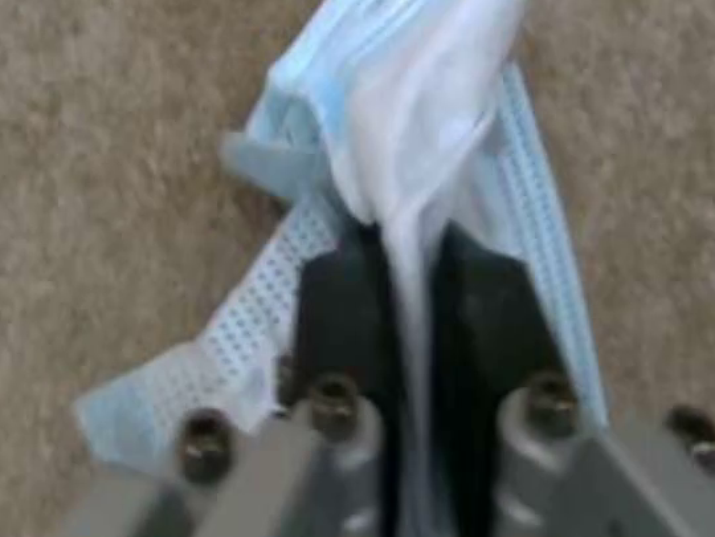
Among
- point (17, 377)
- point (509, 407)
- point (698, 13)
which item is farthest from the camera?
point (698, 13)

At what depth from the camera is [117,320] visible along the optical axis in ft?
0.391

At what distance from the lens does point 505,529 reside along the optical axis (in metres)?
0.089

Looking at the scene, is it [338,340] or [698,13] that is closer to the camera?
[338,340]

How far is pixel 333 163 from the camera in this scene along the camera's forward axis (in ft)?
0.408

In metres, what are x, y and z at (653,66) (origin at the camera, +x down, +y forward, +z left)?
(-0.034, 0.147, -0.067)

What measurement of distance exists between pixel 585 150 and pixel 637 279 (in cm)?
2.3

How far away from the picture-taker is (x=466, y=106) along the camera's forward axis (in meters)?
0.128

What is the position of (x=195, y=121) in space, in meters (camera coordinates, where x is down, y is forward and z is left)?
(-0.023, 0.131, 0.033)

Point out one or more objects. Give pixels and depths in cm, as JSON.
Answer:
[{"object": "crumpled face mask", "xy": [430, 57], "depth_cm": 12.6}]

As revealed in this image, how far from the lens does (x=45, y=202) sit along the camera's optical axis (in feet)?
0.404

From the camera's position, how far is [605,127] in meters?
0.141

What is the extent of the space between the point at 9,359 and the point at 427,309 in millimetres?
75

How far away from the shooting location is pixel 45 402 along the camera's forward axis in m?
0.114

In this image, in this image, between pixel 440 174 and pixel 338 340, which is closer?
pixel 338 340

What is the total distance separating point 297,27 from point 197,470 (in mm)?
83

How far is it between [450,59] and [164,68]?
59mm

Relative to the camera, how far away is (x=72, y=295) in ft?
0.392
